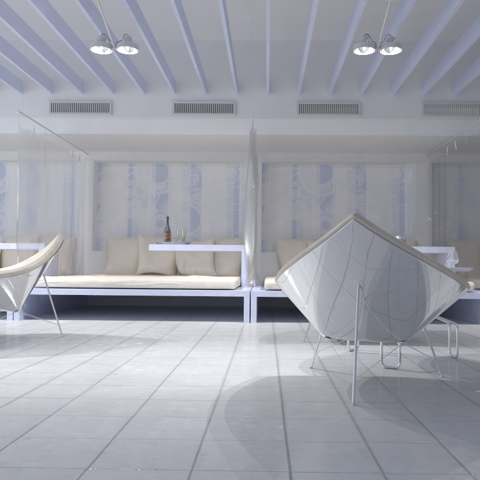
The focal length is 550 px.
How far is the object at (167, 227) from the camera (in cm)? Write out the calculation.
Edge pixels: (167, 216), (167, 241)
Physical size ≈ 28.5 cm
Apparent size = 241 - 216 = 25 px
Distance = focal length × physical size / apparent size = 550 × 28.5 / 25 = 627.0 cm
